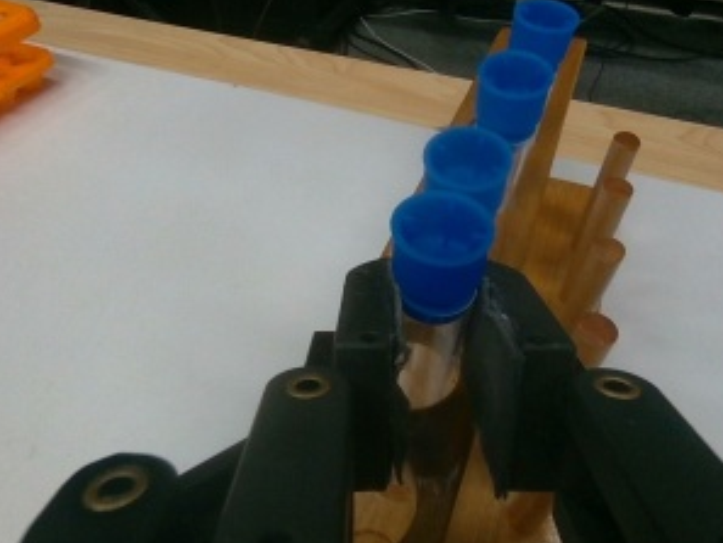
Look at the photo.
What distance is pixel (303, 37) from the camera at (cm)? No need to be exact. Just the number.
155
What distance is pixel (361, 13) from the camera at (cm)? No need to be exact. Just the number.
182
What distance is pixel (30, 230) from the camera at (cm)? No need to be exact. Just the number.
28
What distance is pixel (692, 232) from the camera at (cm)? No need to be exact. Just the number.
25
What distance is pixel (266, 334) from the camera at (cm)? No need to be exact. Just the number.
22
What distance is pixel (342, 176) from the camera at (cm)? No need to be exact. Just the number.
29
